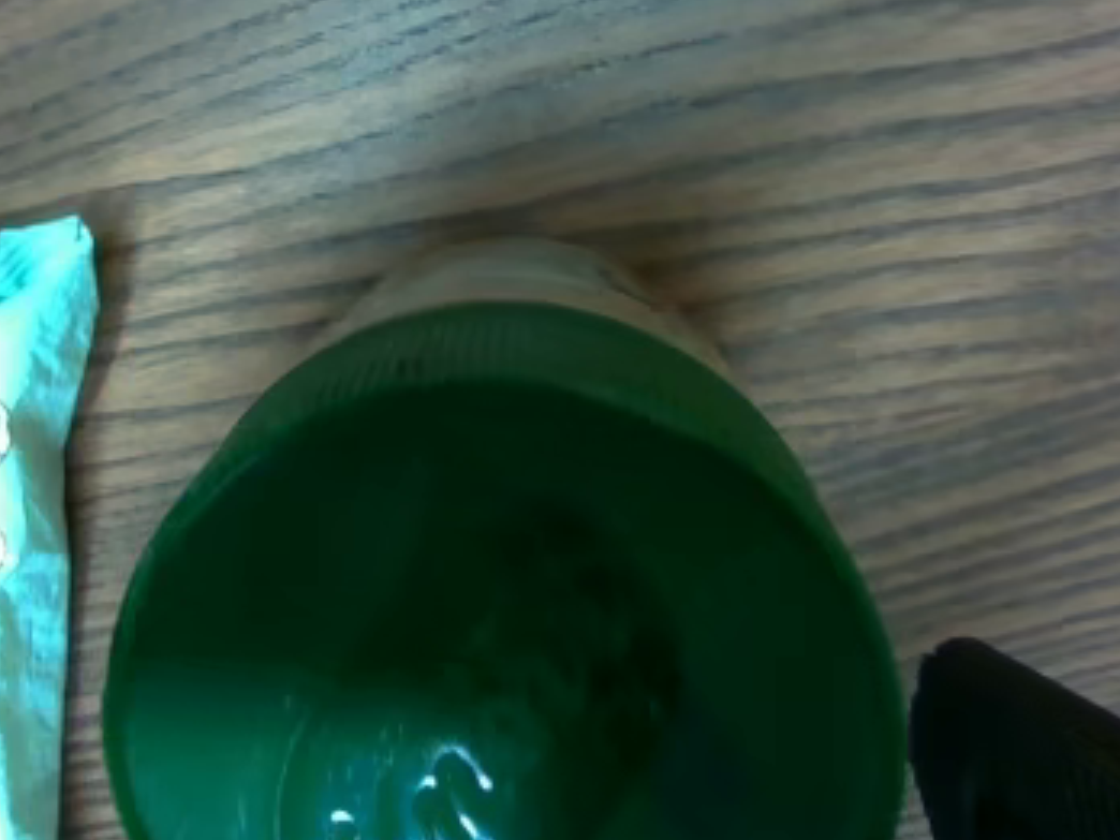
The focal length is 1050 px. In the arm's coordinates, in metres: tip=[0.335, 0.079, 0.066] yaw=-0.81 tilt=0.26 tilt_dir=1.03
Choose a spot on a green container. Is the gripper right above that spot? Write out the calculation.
Green container: pixel (510, 600)
Spot straight below the gripper: (433, 687)
Offset right in the picture ≈ 0.007 m
Offset up in the picture ≈ 0.016 m
Picture right, in the arm's axes = (cos(yaw), sin(yaw)) = (cos(-0.81), sin(-0.81)) = (0.689, -0.724)
Picture up, in the arm's axes = (-sin(yaw), cos(yaw)) = (0.724, 0.689)
Move = offset right * picture right + offset up * picture up = 0.007 * (0.689, -0.724) + 0.016 * (0.724, 0.689) = (0.016, 0.006) m
Goal = tip + move = (0.335, 0.079) + (0.016, 0.006) = (0.351, 0.085) m
Distance to move = sqrt(0.016^2 + 0.006^2) = 0.017 m
Lined up (within 0.02 m)? 0.017 < 0.02, so yes
